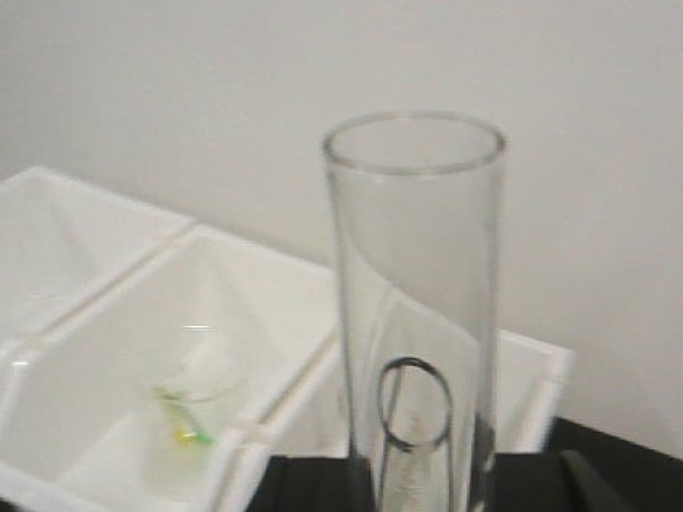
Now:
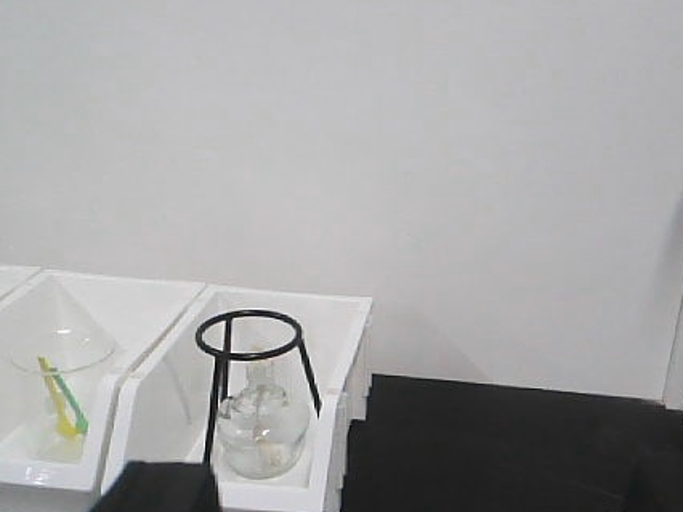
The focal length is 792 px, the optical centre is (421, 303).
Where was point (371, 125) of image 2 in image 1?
[639, 144]
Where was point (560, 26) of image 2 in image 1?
out of view
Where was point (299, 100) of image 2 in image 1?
[550, 91]
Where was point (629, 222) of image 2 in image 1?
out of view
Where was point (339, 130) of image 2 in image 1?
[593, 141]
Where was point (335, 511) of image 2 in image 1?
out of view
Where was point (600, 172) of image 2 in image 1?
out of view
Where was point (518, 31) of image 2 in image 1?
out of view
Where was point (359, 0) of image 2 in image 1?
out of view
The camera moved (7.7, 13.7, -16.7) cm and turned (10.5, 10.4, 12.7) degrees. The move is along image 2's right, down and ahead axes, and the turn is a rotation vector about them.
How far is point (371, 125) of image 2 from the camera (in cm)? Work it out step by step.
In image 1: (639, 144)
Lens distortion: small
With the camera's turn undone = (639, 144) rotated by (-10.5, -10.4, -12.7) degrees = (465, 267)
Parallax in y = 267 - 125 = 142 px
Pixels from centre = 267 - 303 = -36 px
Depth = (focal length * move down - pixels from centre * move ahead) / parallax = (792 * 13.7 - (-36) * (-16.7)) / 142 = (10850.4 - 601.2) / 142 = 10249.2 / 142 = 72.2 cm
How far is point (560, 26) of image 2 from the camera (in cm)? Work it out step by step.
In image 1: out of view, so can't triangulate
Depth ~ 67.1 cm
